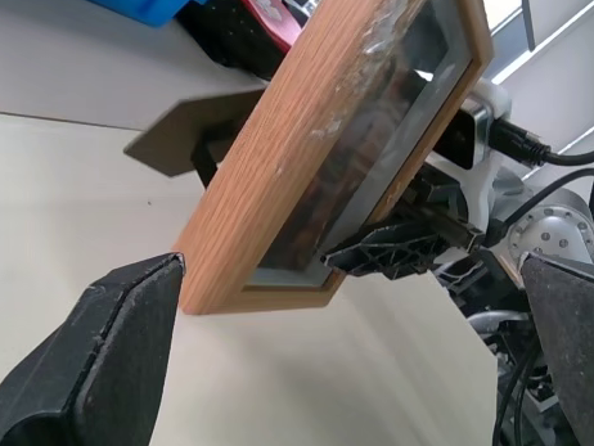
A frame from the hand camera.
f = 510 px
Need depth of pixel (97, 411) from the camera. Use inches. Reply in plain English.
In camera coordinates, pixel (97, 411) has a depth of 2.5 in.
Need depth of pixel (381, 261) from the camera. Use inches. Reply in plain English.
In camera coordinates, pixel (381, 261) has a depth of 10.0 in.
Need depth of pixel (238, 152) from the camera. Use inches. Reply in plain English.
In camera coordinates, pixel (238, 152) has a depth of 7.2 in.
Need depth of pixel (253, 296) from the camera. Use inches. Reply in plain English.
In camera coordinates, pixel (253, 296) has a depth of 8.1 in.
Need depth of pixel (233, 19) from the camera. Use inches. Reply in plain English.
In camera coordinates, pixel (233, 19) has a depth of 21.6 in.
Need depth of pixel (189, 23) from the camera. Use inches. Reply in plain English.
In camera coordinates, pixel (189, 23) has a depth of 22.3 in.
